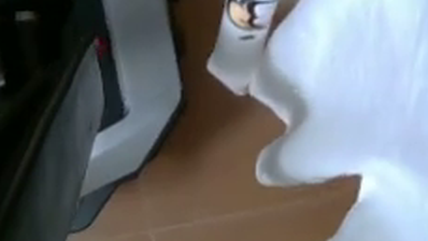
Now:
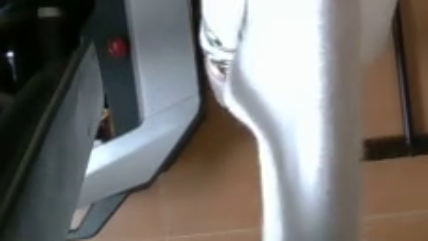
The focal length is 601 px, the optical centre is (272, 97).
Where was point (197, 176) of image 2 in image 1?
[175, 170]
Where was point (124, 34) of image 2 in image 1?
[104, 31]
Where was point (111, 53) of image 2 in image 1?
[91, 50]
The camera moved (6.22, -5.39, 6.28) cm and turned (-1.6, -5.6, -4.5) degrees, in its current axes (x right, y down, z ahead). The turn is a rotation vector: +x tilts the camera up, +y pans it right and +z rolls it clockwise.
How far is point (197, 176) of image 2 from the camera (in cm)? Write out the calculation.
Same point in image 1: (175, 170)
Lens distortion: small
Without the rotation = (175, 170) rotated by (1.6, 5.6, 4.5) degrees = (230, 147)
Disparity in x = 230 - 197 = 33 px
Pixels from centre = 230 - 272 = -42 px
Depth = (focal length * move right - pixels from centre * move ahead) / disparity = (601 * 6.22 - (-42) * 6.28) / 33 = (3738.22 - (-263.76)) / 33 = 4001.98 / 33 = 121.3 cm
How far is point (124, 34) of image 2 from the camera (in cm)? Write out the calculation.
Same point in image 1: (104, 31)
Lens distortion: small
Without the rotation = (104, 31) rotated by (1.6, 5.6, 4.5) degrees = (171, 5)
Disparity in x = 171 - 124 = 47 px
Pixels from centre = 171 - 272 = -101 px
Depth = (focal length * move right - pixels from centre * move ahead) / disparity = (601 * 6.22 - (-101) * 6.28) / 47 = (3738.22 - (-634.28)) / 47 = 4372.5 / 47 = 93.0 cm
